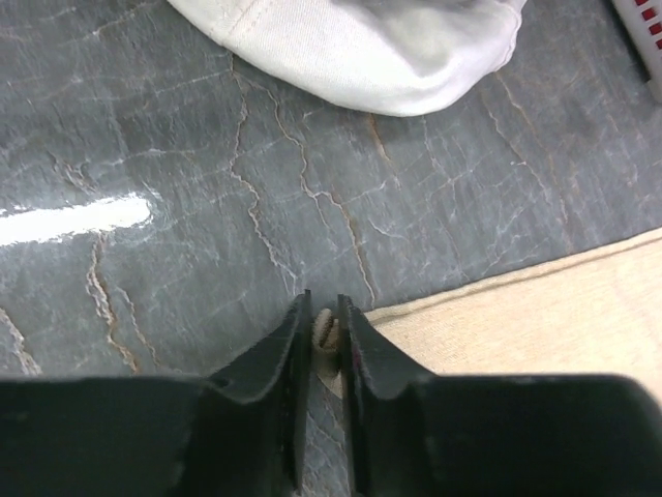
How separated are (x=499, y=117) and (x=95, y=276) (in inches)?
7.98

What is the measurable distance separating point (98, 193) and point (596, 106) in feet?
0.933

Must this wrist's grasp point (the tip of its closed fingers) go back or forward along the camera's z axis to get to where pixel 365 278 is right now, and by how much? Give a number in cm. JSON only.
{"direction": "forward", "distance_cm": 1.9}

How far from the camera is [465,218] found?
196 mm

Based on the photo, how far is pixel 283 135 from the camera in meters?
0.160

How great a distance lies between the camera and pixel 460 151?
0.656 feet

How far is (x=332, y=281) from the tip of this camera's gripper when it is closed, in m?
0.015

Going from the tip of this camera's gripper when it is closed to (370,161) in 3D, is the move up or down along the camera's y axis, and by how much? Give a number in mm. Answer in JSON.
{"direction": "up", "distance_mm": 59}

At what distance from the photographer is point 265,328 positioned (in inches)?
5.80

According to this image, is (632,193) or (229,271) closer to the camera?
(229,271)

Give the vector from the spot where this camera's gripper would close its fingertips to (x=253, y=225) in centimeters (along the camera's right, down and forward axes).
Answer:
(-2.6, -3.0, 0.1)

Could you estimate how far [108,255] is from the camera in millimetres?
129

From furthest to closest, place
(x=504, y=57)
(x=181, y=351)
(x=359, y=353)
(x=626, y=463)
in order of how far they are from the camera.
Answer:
(x=504, y=57), (x=181, y=351), (x=359, y=353), (x=626, y=463)

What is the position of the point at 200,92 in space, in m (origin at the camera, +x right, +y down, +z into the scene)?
(-0.047, -0.058, 0.148)

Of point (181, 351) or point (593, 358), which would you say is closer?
point (181, 351)

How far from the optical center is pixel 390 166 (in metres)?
0.180

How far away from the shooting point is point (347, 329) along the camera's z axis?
0.112m

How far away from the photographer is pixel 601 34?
0.267 meters

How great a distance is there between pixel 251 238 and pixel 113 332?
5.5 centimetres

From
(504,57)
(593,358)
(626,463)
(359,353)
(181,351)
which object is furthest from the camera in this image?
(593,358)

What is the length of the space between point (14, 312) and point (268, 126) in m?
0.103

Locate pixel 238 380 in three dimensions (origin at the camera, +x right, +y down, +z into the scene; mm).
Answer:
(-17, 25, 76)

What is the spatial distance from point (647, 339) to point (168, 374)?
0.882 ft

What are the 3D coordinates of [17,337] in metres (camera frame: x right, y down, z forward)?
(-0.091, 0.025, 0.116)

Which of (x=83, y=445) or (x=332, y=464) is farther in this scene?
(x=332, y=464)

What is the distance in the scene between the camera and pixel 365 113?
0.584 feet

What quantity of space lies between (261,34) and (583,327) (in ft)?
0.705
